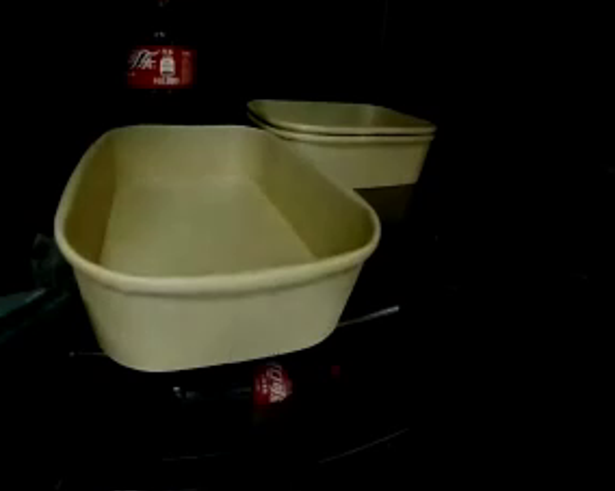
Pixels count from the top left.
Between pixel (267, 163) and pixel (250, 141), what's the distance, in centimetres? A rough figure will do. It's about 2 centimetres.
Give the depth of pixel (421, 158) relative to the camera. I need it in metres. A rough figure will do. Maybe 0.29 metres.
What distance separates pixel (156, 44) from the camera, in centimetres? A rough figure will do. Depth: 19 centimetres.
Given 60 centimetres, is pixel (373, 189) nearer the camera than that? yes
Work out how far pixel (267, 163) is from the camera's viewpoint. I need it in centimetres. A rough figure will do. 22 centimetres from the camera.
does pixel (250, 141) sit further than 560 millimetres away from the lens no
